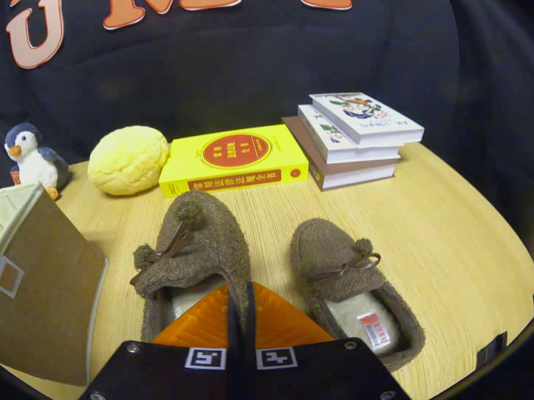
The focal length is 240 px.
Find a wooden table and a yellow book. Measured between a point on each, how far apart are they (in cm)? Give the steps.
Wooden table: pixel (428, 235), depth ≈ 27.0 cm
Yellow book: pixel (235, 159), depth ≈ 43.1 cm
Difference across the image ≈ 31.2 cm
Depth difference = 43.1 − 27.0 = 16.1 cm
Total distance = √(difference across the image² + depth difference²) = √(31.2² + 16.1²) = 35.1 cm
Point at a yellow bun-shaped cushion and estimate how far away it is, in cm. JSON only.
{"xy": [128, 159], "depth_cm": 37.1}
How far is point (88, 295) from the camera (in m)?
0.222
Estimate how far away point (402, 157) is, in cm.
44.3
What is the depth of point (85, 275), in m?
0.232
